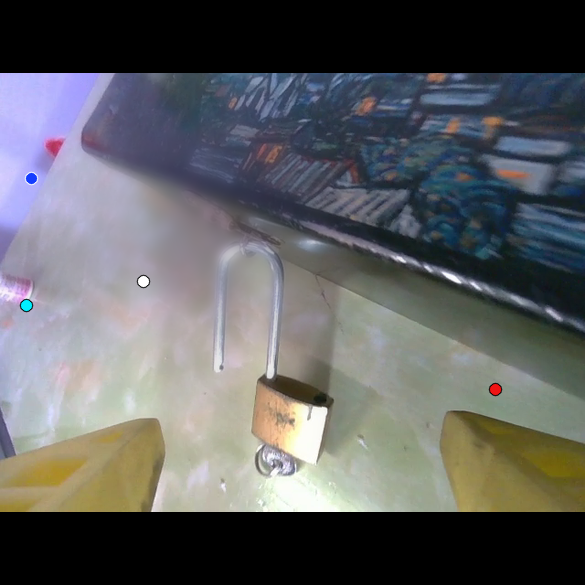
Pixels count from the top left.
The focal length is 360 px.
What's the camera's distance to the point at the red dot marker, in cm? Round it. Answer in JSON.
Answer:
{"answer_cm": 11}
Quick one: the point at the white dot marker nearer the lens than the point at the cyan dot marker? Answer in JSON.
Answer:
{"answer": true}
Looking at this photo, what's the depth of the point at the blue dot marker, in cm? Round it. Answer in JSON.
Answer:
{"answer_cm": 57}
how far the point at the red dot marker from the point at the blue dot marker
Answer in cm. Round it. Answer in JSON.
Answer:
{"answer_cm": 71}
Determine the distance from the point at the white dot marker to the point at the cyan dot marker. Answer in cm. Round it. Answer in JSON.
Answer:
{"answer_cm": 23}
